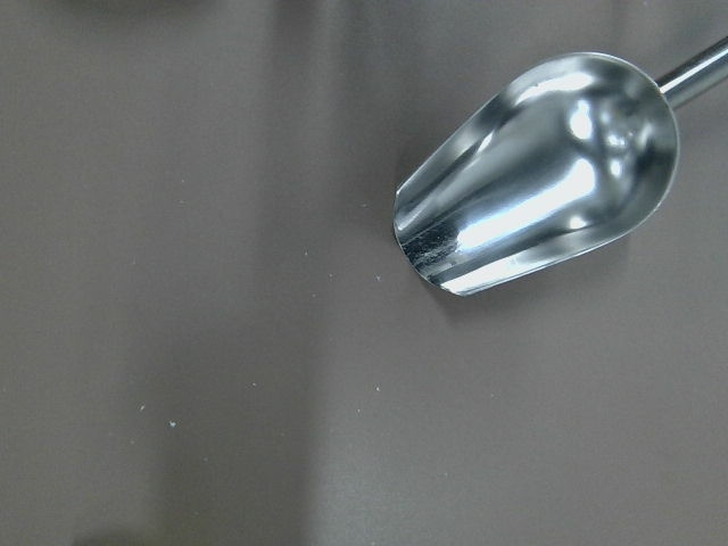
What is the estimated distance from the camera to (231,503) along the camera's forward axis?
0.298m

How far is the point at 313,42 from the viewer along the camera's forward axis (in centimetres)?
30.6

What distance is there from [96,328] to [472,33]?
0.905 ft

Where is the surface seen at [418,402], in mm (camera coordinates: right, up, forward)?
(30, -75, 300)

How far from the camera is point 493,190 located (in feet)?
0.936

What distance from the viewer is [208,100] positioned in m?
0.304

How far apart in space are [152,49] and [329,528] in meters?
0.293

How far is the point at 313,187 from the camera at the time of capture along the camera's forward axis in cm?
30.3

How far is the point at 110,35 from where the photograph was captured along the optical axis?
305 millimetres

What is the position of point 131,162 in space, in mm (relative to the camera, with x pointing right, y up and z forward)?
(-135, 63, 303)

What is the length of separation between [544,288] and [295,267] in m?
0.144

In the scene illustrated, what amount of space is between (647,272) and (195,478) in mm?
284

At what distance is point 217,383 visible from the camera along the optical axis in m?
0.300

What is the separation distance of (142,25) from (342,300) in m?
0.198

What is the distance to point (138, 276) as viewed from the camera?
30.2 cm

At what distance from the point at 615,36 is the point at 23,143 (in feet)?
1.149

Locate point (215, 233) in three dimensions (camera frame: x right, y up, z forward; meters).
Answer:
(-0.086, 0.022, 0.302)

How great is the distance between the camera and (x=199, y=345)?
301mm
